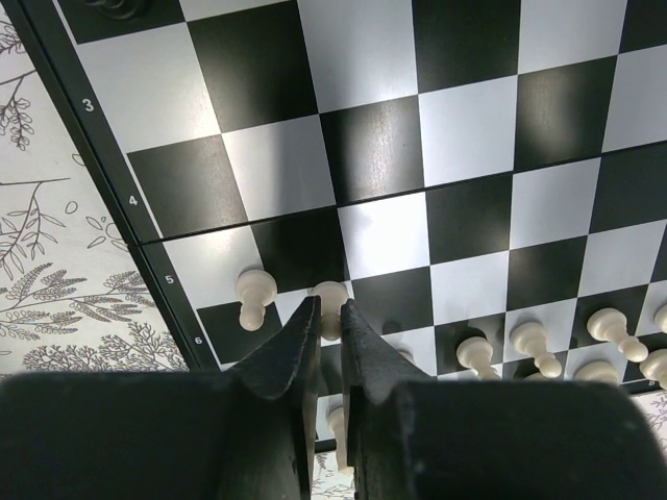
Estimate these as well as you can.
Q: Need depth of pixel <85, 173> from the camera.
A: Approximately 14.8 cm.
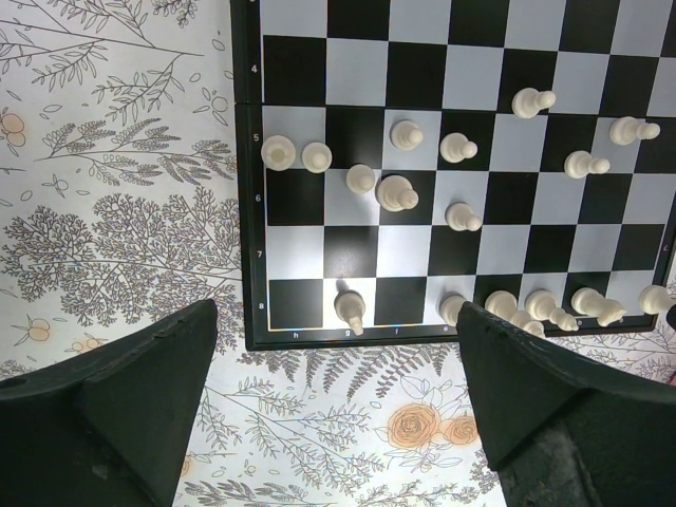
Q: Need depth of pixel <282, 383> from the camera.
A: Approximately 27.9 cm.
